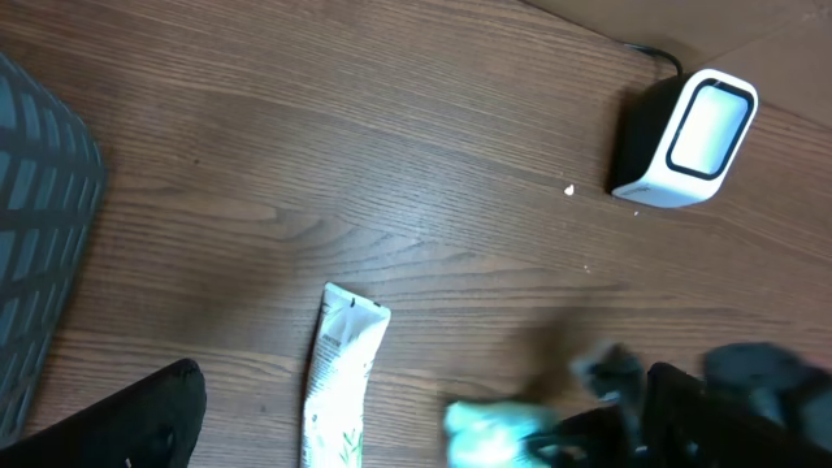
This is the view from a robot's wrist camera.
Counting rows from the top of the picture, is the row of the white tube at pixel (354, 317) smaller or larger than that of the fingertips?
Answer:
smaller
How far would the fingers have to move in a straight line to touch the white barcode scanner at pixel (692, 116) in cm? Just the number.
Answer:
40.5
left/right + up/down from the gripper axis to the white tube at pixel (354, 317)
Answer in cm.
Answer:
left: 5.1; down: 13.4
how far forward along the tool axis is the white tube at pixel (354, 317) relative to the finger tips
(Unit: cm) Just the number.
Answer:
20.2
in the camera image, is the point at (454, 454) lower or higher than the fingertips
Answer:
lower
